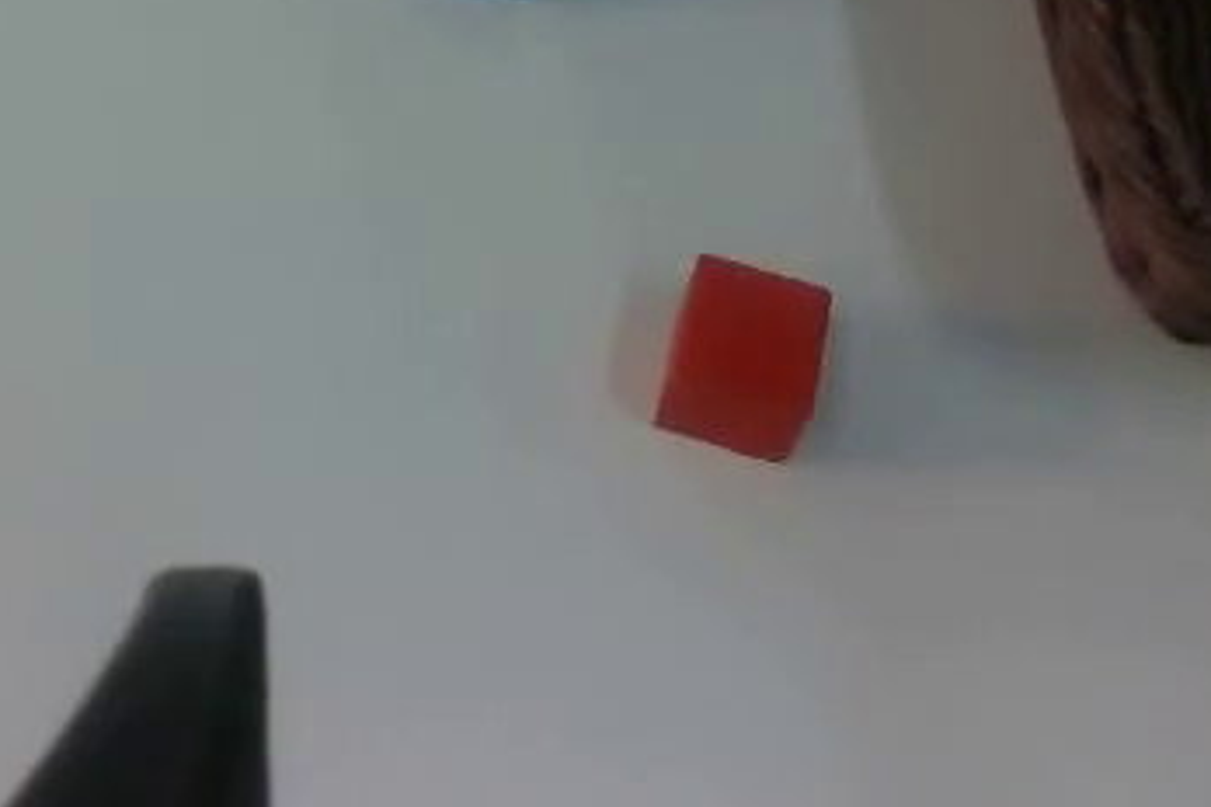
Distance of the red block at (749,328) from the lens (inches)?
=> Roughly 17.4 in from the viewpoint.
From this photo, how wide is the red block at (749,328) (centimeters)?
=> Around 3.1 cm, I'd say.
